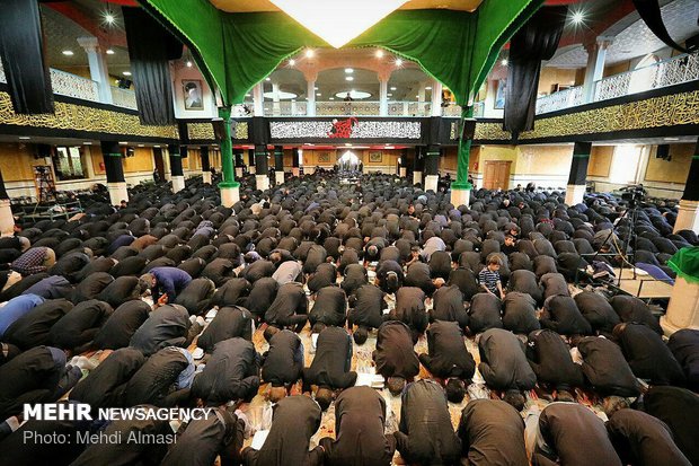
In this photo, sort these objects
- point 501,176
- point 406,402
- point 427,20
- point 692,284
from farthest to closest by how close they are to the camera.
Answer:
point 501,176, point 427,20, point 692,284, point 406,402

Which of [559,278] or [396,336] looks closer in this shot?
[396,336]

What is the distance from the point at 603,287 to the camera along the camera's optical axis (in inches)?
232

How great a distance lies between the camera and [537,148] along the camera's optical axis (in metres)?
16.5

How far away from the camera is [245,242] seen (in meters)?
7.07

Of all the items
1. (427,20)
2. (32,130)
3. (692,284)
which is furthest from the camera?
(32,130)

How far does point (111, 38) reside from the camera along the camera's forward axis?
11242mm

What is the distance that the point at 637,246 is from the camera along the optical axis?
650 cm

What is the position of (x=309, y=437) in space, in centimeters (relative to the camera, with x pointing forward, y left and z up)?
(229, 28, -145)

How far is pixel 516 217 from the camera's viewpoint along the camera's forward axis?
947 centimetres

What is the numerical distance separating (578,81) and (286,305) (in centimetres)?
1931

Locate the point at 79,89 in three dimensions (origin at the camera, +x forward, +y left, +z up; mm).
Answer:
(9227, 7721, 4094)

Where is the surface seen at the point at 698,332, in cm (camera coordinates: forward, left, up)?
(342, -370, -105)

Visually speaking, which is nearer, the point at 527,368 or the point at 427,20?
the point at 527,368

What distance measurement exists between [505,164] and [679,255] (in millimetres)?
14285

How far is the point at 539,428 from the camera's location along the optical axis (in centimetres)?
244

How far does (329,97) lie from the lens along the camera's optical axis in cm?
2391

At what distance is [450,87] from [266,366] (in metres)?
6.17

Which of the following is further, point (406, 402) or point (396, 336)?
point (396, 336)

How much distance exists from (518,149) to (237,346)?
17345 mm

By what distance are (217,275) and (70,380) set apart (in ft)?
7.64

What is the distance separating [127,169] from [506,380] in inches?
835

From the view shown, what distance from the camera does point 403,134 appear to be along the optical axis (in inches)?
546
